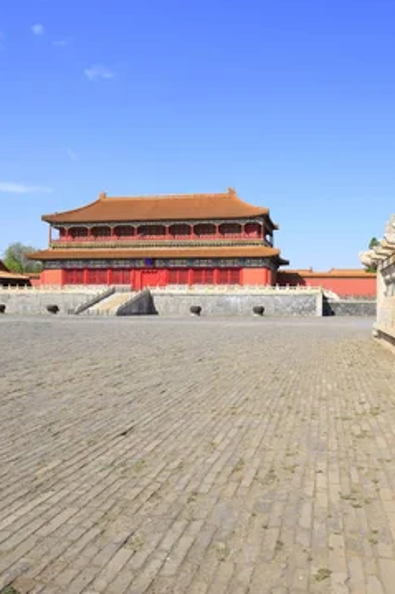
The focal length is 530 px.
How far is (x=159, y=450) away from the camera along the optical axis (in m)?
5.24

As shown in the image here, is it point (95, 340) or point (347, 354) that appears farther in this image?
point (95, 340)

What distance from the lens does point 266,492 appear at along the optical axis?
410 cm

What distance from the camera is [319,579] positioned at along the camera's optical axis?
282 cm

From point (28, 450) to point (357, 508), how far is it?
3.15 metres

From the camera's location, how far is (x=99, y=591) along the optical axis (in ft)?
9.11

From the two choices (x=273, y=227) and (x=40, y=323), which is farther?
(x=273, y=227)

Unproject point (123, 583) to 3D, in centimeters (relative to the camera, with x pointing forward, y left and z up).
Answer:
(285, 38, -151)

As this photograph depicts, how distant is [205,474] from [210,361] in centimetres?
764

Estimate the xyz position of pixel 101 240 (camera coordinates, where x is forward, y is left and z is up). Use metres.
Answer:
(49.54, 8.75, 5.22)

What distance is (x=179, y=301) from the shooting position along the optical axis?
42492 mm

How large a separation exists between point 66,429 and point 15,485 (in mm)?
1745

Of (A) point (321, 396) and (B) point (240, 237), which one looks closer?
(A) point (321, 396)

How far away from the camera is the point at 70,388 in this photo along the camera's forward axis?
870 centimetres

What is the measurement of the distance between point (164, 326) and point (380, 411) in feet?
64.0

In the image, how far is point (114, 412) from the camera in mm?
6891

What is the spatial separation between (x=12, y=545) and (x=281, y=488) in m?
1.97

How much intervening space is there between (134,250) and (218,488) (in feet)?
142

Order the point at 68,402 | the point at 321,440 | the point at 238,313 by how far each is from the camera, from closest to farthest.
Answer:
the point at 321,440, the point at 68,402, the point at 238,313

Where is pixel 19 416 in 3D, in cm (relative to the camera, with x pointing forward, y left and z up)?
(670, 216, -145)

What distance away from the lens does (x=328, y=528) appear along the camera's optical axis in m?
3.43

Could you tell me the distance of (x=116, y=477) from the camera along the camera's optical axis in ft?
14.7

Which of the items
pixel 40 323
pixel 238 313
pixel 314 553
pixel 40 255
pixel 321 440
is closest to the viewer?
pixel 314 553
